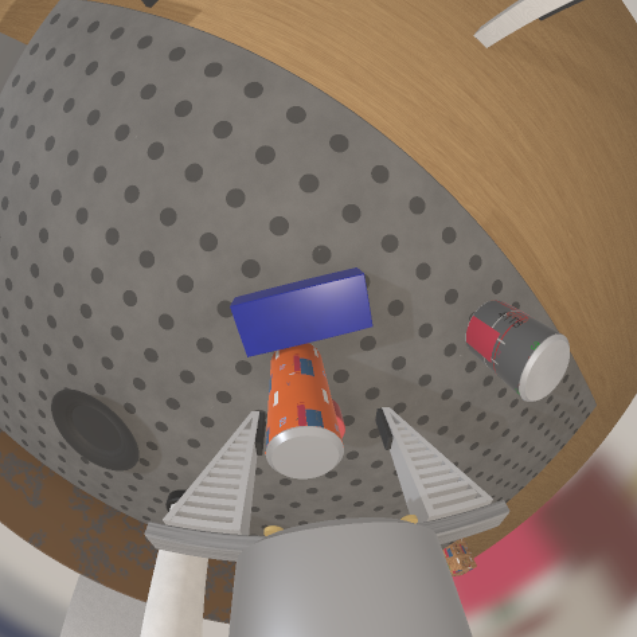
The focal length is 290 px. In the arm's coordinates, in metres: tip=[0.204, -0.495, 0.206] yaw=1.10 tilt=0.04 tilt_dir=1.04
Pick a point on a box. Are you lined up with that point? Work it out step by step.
Box: pixel (303, 312)
Going straight down, the gripper lands at: (302, 313)
Error right in the picture ≈ 0.001 m
Error up in the picture ≈ 0.000 m
Picture right, in the arm's axes = (cos(yaw), sin(yaw)) = (cos(1.10), sin(1.10)) = (0.454, 0.891)
Picture up, in the arm's axes = (-sin(yaw), cos(yaw)) = (-0.891, 0.454)
Move = error right * picture right + error up * picture up = 0.001 * (0.454, 0.891) + 0.000 * (-0.891, 0.454) = (0.000, 0.001) m
New position = tip + move = (0.204, -0.495) + (0.000, 0.001) = (0.204, -0.494) m
Distance to move = sqrt(0.000^2 + 0.001^2) = 0.001 m
Lined up (within 0.02 m)? 0.001 < 0.02, so yes
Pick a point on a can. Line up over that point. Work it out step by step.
Can: pixel (301, 415)
Going straight down, the gripper lands at: (302, 313)
Error right in the picture ≈ -0.006 m
Error up in the picture ≈ -0.038 m
Picture right, in the arm's axes = (cos(yaw), sin(yaw)) = (cos(1.10), sin(1.10)) = (0.454, 0.891)
Picture up, in the arm's axes = (-sin(yaw), cos(yaw)) = (-0.891, 0.454)
Move = error right * picture right + error up * picture up = -0.006 * (0.454, 0.891) + (-0.038) * (-0.891, 0.454) = (0.031, -0.023) m
New position = tip + move = (0.204, -0.495) + (0.031, -0.023) = (0.235, -0.518) m
Distance to move = sqrt(0.031^2 + (-0.023)^2) = 0.039 m
Lined up to begin with (within 0.02 m)? 0.039 >= 0.02, so no
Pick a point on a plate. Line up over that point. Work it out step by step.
Plate: pixel (94, 430)
Going straight down, the gripper lands at: (302, 313)
Error right in the picture ≈ -0.300 m
Error up in the picture ≈ -0.178 m
Picture right, in the arm's axes = (cos(yaw), sin(yaw)) = (cos(1.10), sin(1.10)) = (0.454, 0.891)
Picture up, in the arm's axes = (-sin(yaw), cos(yaw)) = (-0.891, 0.454)
Move = error right * picture right + error up * picture up = -0.300 * (0.454, 0.891) + (-0.178) * (-0.891, 0.454) = (0.022, -0.348) m
New position = tip + move = (0.204, -0.495) + (0.022, -0.348) = (0.226, -0.843) m
Distance to move = sqrt(0.022^2 + (-0.348)^2) = 0.349 m
Lined up to begin with (within 0.02 m)? 0.349 >= 0.02, so no
